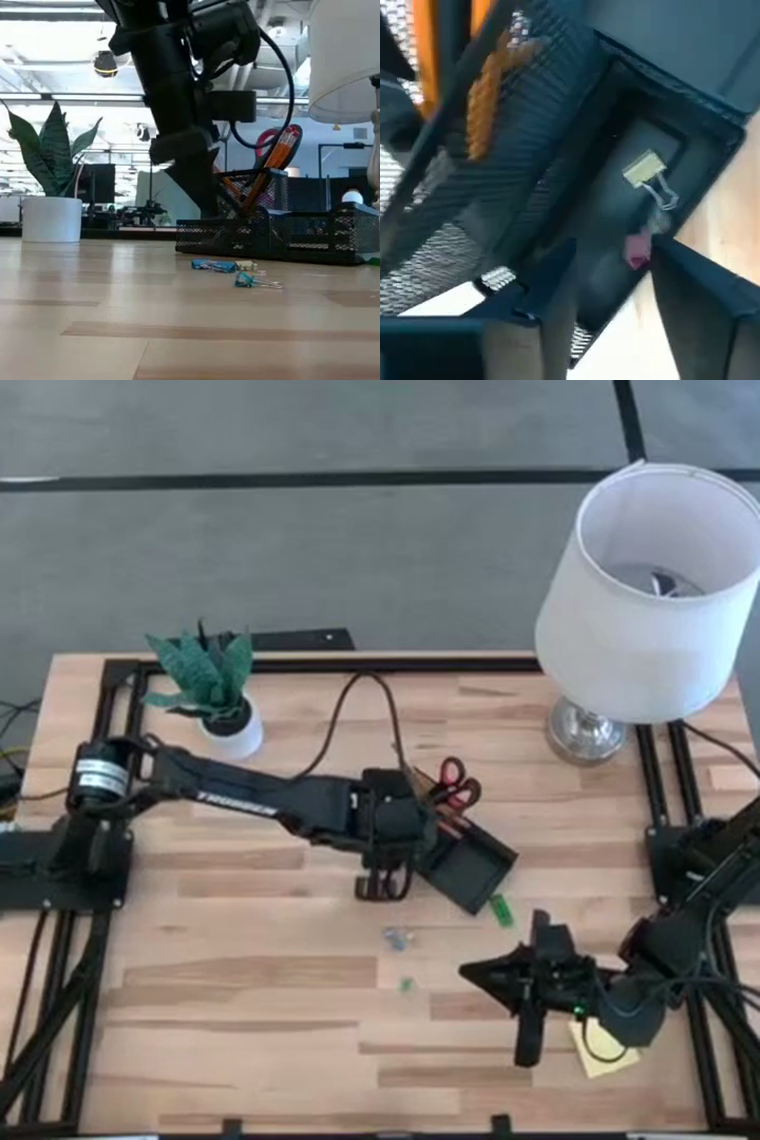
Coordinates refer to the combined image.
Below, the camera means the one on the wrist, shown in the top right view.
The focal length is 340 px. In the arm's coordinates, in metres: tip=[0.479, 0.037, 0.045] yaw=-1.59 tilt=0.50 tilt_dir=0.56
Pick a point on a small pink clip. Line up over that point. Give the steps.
Small pink clip: at (638, 250)
Where the gripper would land: (635, 243)
Error right in the picture ≈ 0.001 m
Error up in the picture ≈ -0.004 m
Picture right, in the arm's axes = (cos(yaw), sin(yaw)) = (cos(-1.59), sin(-1.59)) = (-0.019, -1.000)
Picture up, in the arm's axes = (-sin(yaw), cos(yaw)) = (1.000, -0.019)
Move = error right * picture right + error up * picture up = 0.001 * (-0.019, -1.000) + (-0.004) * (1.000, -0.019) = (-0.004, -0.001) m
Goal = tip + move = (0.479, 0.037) + (-0.004, -0.001) = (0.475, 0.036) m
Distance to move = sqrt((-0.004)^2 + (-0.001)^2) = 0.004 m
Lined up before moving (within 0.02 m)? 0.004 < 0.02, so yes
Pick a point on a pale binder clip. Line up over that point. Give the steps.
Pale binder clip: at (646, 174)
Where the gripper would land: (635, 243)
Error right in the picture ≈ 0.005 m
Error up in the picture ≈ 0.028 m
Picture right, in the arm's axes = (cos(yaw), sin(yaw)) = (cos(-1.59), sin(-1.59)) = (-0.019, -1.000)
Picture up, in the arm's axes = (-sin(yaw), cos(yaw)) = (1.000, -0.019)
Move = error right * picture right + error up * picture up = 0.005 * (-0.019, -1.000) + 0.028 * (1.000, -0.019) = (0.028, -0.006) m
Goal = tip + move = (0.479, 0.037) + (0.028, -0.006) = (0.507, 0.031) m
Distance to move = sqrt(0.028^2 + (-0.006)^2) = 0.029 m
Lined up before moving (within 0.02 m)? 0.029 >= 0.02, so no
